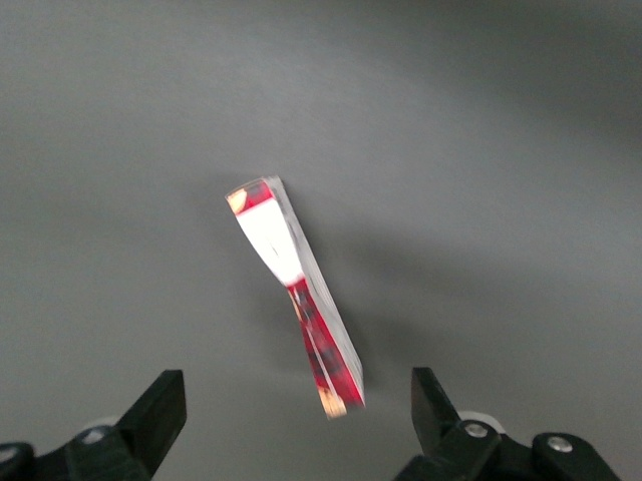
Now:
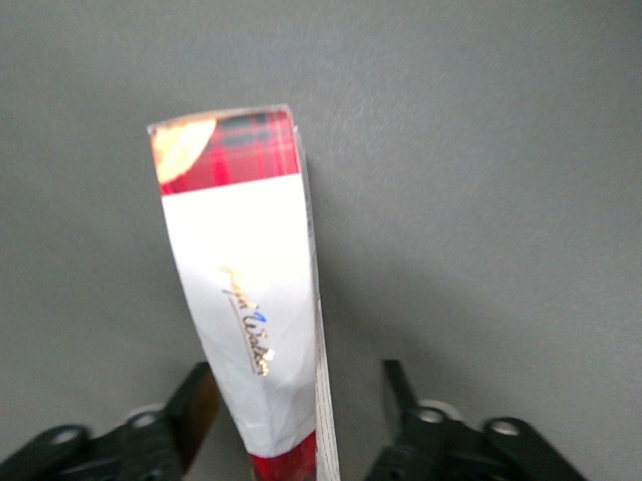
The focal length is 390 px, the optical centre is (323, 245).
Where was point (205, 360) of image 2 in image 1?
[264, 275]
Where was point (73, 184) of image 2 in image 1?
[187, 218]
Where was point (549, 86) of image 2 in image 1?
[370, 116]
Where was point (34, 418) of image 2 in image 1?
[202, 320]
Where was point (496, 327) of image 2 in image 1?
[381, 225]
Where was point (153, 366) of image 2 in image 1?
[244, 284]
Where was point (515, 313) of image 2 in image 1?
[387, 216]
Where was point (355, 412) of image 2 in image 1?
[333, 279]
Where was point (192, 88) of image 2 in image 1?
[222, 163]
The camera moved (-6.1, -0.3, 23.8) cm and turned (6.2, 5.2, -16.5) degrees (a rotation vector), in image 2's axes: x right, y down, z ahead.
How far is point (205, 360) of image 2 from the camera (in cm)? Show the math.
Same point in image 1: (264, 275)
Lens distortion: small
Corrected for the turn = (264, 275) rotated by (-6.2, -5.2, 16.5) degrees = (214, 295)
Shift in y = 295 − 360 = -65 px
Pixels from centre = 295 − 245 = 50 px
Depth = (focal length × move down − pixels from centre × move ahead) / shift = (390 × (-0.3) − 50 × 23.8) / (-65) = (-117 − 1190) / (-65) = -1307 / (-65) = 20.1 cm
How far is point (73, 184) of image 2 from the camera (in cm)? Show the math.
Same point in image 1: (187, 218)
Lens distortion: small
Corrected for the turn = (187, 218) rotated by (-6.2, -5.2, 16.5) degrees = (155, 216)
Shift in x = 155 − 73 = 82 px
Pixels from centre = 155 − 323 = -168 px
Depth = (focal length × move right − pixels from centre × move ahead) / shift = (390 × (-6.1) − (-168) × 23.8) / 82 = (-2379 − (-3998.4)) / 82 = 1619.4 / 82 = 19.7 cm
